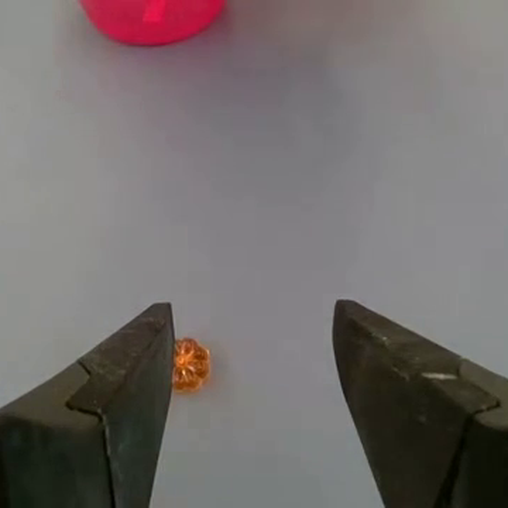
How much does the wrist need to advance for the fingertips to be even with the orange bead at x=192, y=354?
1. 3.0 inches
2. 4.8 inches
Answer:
1.
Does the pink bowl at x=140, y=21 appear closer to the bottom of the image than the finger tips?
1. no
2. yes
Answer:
1.
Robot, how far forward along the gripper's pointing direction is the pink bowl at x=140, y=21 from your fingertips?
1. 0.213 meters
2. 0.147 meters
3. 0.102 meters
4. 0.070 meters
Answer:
1.
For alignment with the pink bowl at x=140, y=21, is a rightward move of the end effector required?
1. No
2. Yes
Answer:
1.
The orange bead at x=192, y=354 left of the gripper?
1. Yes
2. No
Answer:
1.
